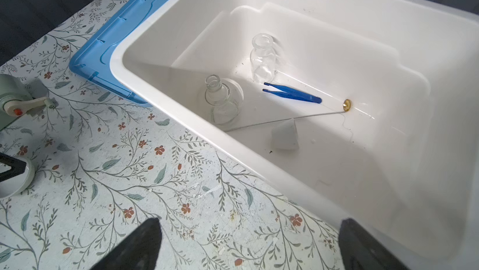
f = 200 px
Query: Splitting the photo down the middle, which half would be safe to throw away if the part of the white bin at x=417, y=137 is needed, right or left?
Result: Left.
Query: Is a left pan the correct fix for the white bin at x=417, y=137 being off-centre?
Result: No.
